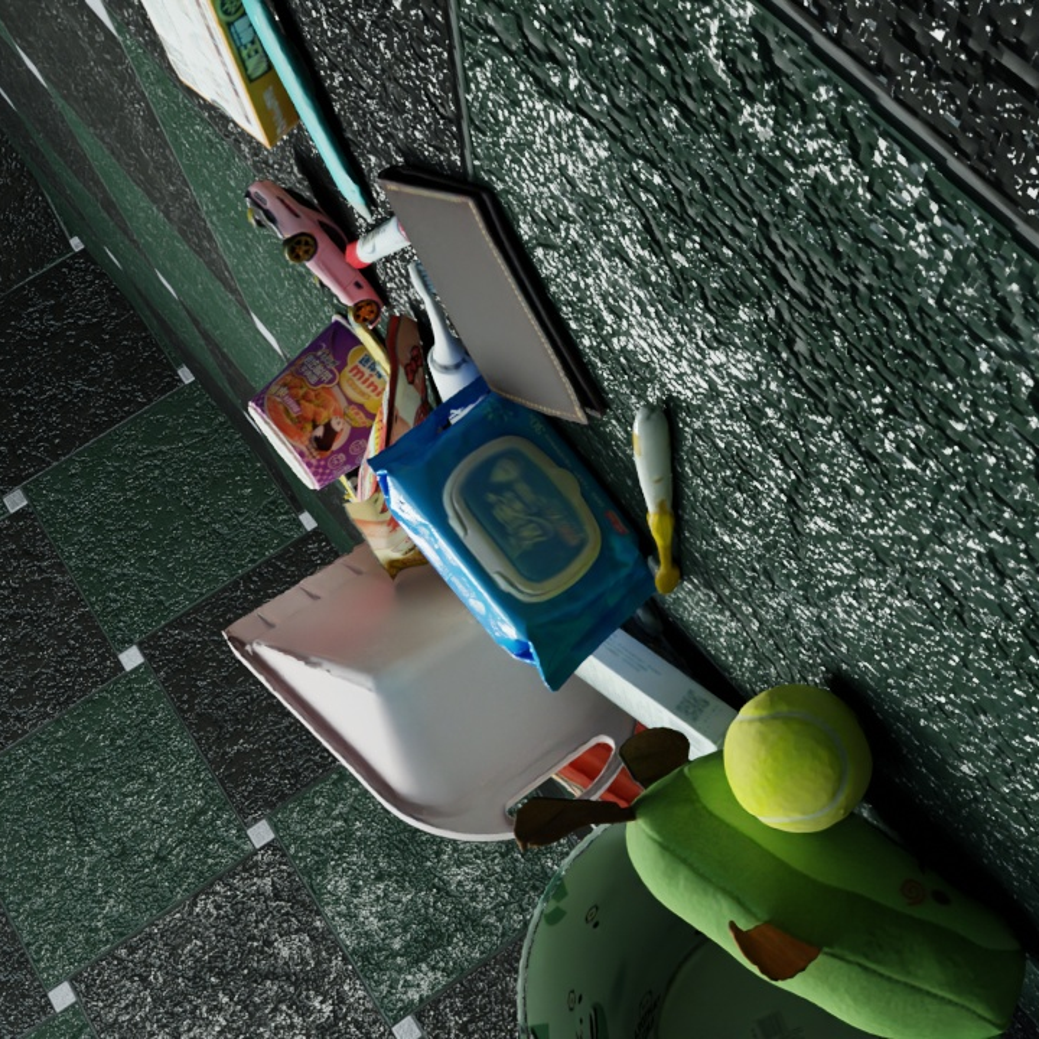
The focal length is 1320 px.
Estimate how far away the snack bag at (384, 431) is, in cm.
86.6
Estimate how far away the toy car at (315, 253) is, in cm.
80.9
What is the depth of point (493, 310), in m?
0.59
